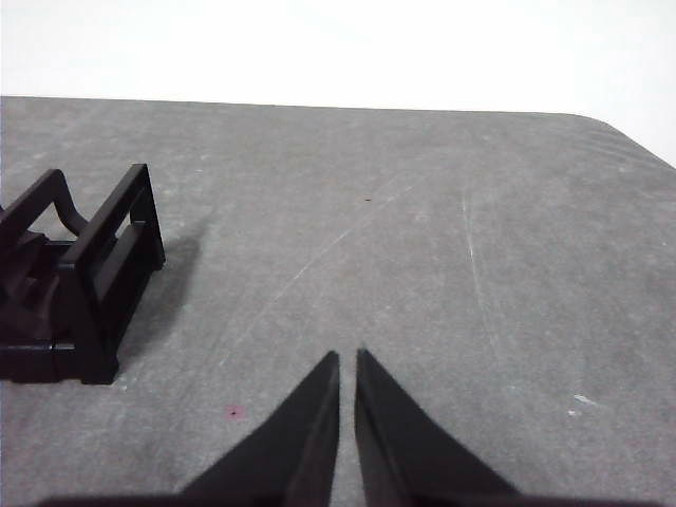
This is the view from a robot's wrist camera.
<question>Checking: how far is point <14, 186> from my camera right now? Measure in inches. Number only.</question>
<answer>17.6</answer>
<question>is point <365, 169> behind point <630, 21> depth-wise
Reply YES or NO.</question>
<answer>NO</answer>
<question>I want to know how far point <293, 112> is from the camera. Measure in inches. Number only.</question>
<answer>26.7</answer>
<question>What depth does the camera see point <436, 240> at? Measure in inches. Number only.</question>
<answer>16.0</answer>
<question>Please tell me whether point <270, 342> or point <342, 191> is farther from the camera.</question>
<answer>point <342, 191></answer>
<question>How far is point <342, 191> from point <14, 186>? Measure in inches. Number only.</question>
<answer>12.1</answer>
